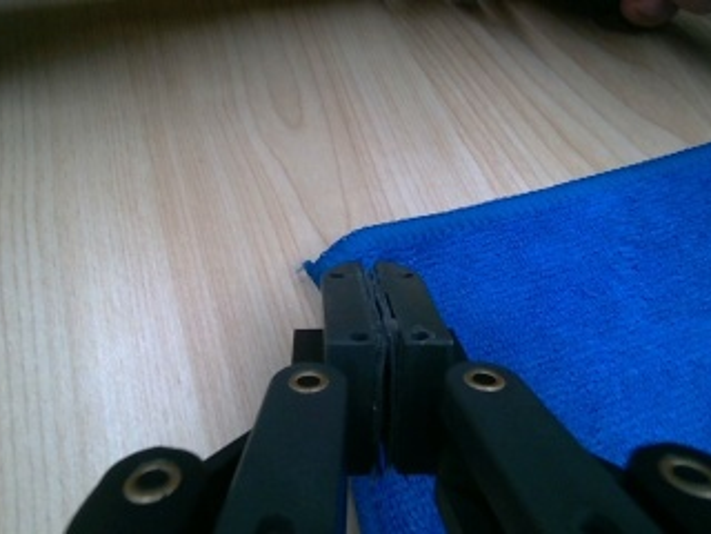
Question: How far is pixel (389, 492) away from the cloth located at (636, 277)? (in cm)
Answer: around 7.5 cm

Question: what is distance of the cloth located at (636, 277) to the camera
(in cm)
Answer: around 11.4 cm

Question: Distance of pixel (687, 472) relative to pixel (529, 194)? (in cm)
Answer: around 8.7 cm

